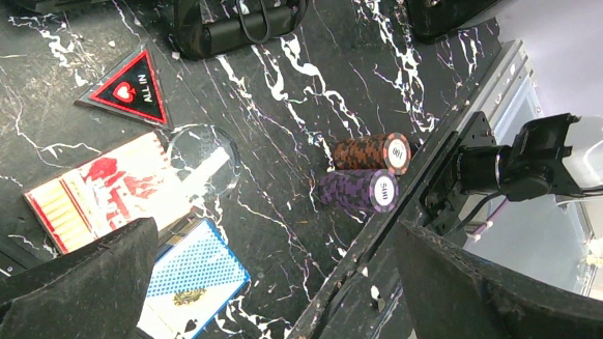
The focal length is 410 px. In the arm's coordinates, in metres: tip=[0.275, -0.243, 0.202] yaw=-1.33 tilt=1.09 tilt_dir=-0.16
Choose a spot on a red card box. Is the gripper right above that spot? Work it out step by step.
Red card box: pixel (102, 192)
Spot straight below the gripper: (125, 219)
Error right in the image ≈ -0.021 m
Error up in the image ≈ 0.019 m
Image right, in the arm's axes = (cos(yaw), sin(yaw)) = (cos(-1.33), sin(-1.33)) = (0.238, -0.971)
Image up, in the arm's axes = (-sin(yaw), cos(yaw)) = (0.971, 0.238)
Move = error right × image right + error up × image up = -0.021 × (0.238, -0.971) + 0.019 × (0.971, 0.238) = (0.013, 0.025) m
Goal = tip + move = (0.275, -0.243) + (0.013, 0.025) = (0.288, -0.218) m
Distance to move = √(0.013² + 0.025²) = 0.028 m
Lined up (within 0.02 m)? 0.028 ≥ 0.02, so no
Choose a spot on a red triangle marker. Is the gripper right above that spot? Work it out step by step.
Red triangle marker: pixel (133, 93)
Spot straight below the gripper: (125, 219)
Error right in the image ≈ 0.000 m
Error up in the image ≈ 0.091 m
Image right, in the arm's axes = (cos(yaw), sin(yaw)) = (cos(-1.33), sin(-1.33)) = (0.238, -0.971)
Image up, in the arm's axes = (-sin(yaw), cos(yaw)) = (0.971, 0.238)
Move = error right × image right + error up × image up = 0.000 × (0.238, -0.971) + 0.091 × (0.971, 0.238) = (0.088, 0.022) m
Goal = tip + move = (0.275, -0.243) + (0.088, 0.022) = (0.363, -0.221) m
Distance to move = √(0.088² + 0.022²) = 0.091 m
Lined up (within 0.02 m)? 0.091 ≥ 0.02, so no
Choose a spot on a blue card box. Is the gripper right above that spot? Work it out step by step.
Blue card box: pixel (187, 285)
Spot straight below the gripper: (125, 219)
Error right in the image ≈ 0.041 m
Error up in the image ≈ -0.049 m
Image right, in the arm's axes = (cos(yaw), sin(yaw)) = (cos(-1.33), sin(-1.33)) = (0.238, -0.971)
Image up, in the arm's axes = (-sin(yaw), cos(yaw)) = (0.971, 0.238)
Move = error right × image right + error up × image up = 0.041 × (0.238, -0.971) + (-0.049) × (0.971, 0.238) = (-0.038, -0.051) m
Goal = tip + move = (0.275, -0.243) + (-0.038, -0.051) = (0.237, -0.294) m
Distance to move = √((-0.038)² + (-0.051)²) = 0.064 m
Lined up (within 0.02 m)? 0.064 ≥ 0.02, so no
